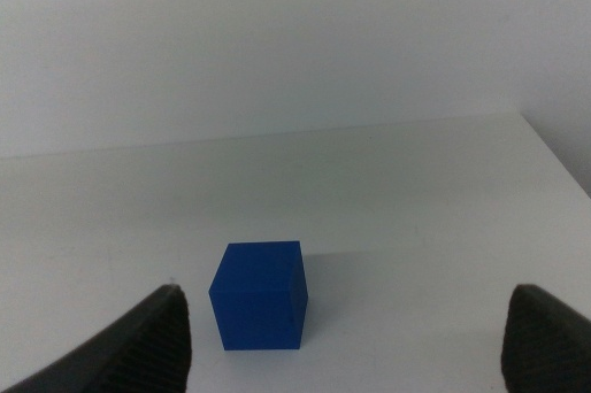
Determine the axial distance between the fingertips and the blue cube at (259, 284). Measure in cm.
Around 17.1 cm
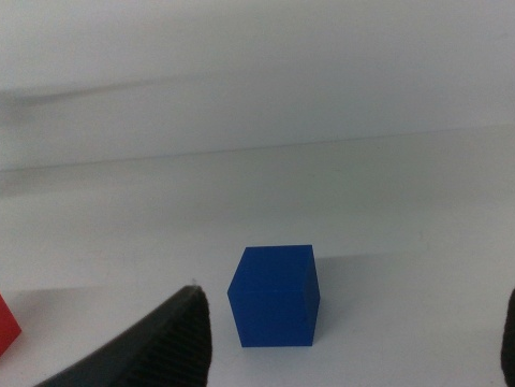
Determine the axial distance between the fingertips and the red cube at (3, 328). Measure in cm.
Around 19.7 cm
